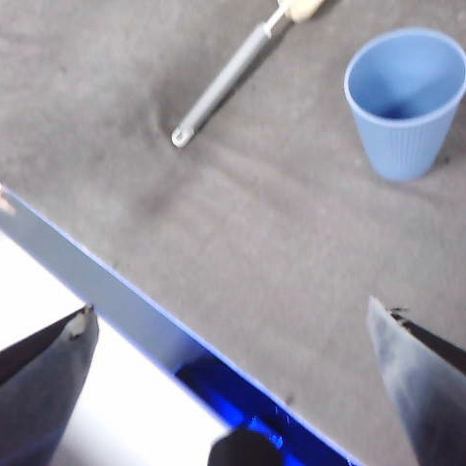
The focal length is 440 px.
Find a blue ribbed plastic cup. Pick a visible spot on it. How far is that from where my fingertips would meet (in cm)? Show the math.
Where the fingertips would meet: pixel (236, 316), depth ≈ 13.4 cm
Blue ribbed plastic cup: pixel (407, 82), depth ≈ 35.5 cm
Ahead = object depth − fingertip depth = 35.5 − 13.4 = 22.1 cm
Right of the fingertips ≈ 13.7 cm
Down from the fingertips ≈ -14.7 cm
Straight-line distance = √(ahead² + right² + down²) = √(22.1² + 13.7² + (-14.7)²) = 29.9 cm
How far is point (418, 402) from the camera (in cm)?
10.7
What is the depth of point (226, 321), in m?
0.393
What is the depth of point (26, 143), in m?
0.562
